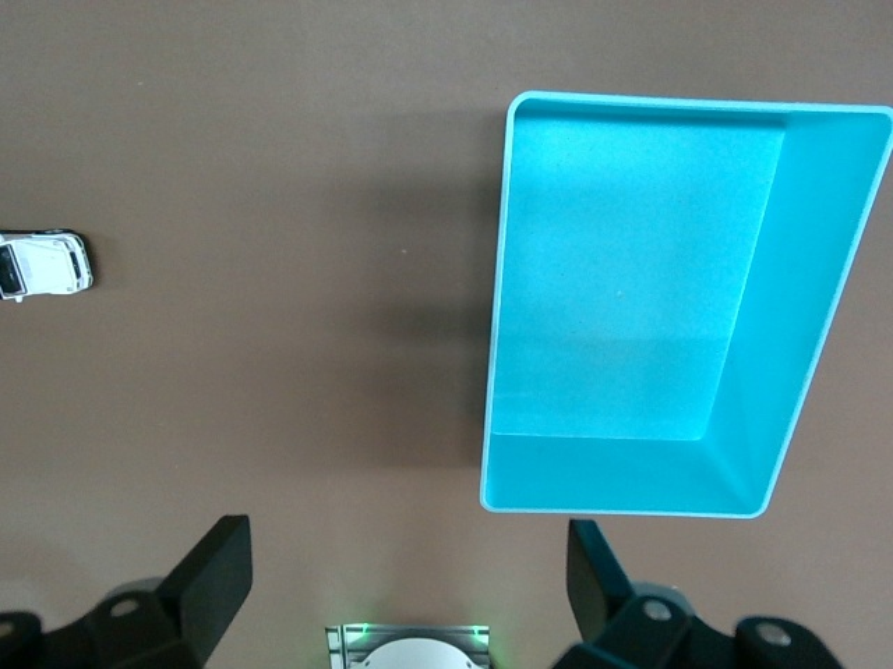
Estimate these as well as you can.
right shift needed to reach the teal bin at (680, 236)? Yes
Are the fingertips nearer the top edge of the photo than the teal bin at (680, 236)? No.
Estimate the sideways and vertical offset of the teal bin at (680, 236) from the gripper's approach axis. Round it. 21 cm right, 11 cm up.
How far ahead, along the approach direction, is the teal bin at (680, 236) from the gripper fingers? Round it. 30 cm forward.
